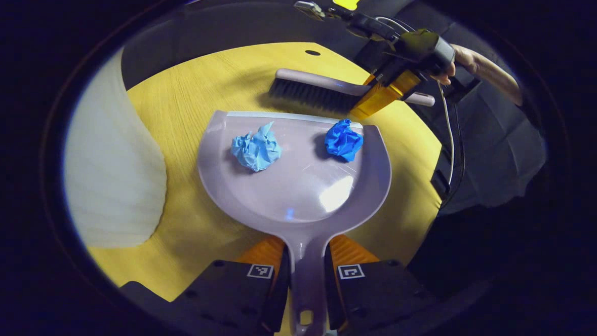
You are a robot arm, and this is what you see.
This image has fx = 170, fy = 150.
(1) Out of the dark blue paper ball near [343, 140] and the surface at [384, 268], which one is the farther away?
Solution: the dark blue paper ball near [343, 140]
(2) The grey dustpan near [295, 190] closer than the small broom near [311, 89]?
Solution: yes
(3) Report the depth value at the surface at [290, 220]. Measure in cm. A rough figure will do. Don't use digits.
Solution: fifteen centimetres
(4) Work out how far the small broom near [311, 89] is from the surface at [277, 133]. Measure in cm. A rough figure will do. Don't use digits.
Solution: nine centimetres
